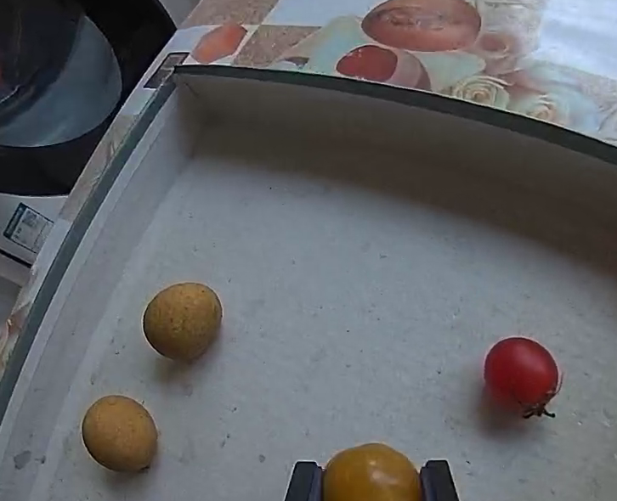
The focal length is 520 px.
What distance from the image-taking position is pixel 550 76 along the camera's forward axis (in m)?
0.18

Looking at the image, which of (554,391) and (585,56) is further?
(585,56)

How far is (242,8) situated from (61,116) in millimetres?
584

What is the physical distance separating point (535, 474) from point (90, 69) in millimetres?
800

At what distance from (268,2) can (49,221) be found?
757mm

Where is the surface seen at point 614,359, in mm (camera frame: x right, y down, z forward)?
(87, 28, 128)

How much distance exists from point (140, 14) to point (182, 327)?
42.4 centimetres

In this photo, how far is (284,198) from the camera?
0.19m

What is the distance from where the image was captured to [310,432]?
0.15 metres

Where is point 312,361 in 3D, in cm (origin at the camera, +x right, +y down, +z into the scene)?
(0.1, 3.4, 16.0)

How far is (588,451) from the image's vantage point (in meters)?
0.12

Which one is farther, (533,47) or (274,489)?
(533,47)

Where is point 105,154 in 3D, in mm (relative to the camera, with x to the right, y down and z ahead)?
(-105, -52, 255)

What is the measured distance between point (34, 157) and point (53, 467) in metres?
0.66

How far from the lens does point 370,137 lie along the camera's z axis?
177 millimetres

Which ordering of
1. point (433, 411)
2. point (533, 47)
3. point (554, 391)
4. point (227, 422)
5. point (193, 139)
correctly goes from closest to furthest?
point (554, 391) → point (433, 411) → point (227, 422) → point (533, 47) → point (193, 139)

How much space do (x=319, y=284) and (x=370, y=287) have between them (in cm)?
1.7

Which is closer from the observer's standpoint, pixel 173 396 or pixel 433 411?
pixel 433 411

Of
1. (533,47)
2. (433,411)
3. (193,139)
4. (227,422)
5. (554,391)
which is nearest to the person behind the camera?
(554,391)

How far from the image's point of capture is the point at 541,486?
12.1 centimetres

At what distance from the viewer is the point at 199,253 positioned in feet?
0.65

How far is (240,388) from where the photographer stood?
0.542 feet

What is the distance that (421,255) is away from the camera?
16.3cm
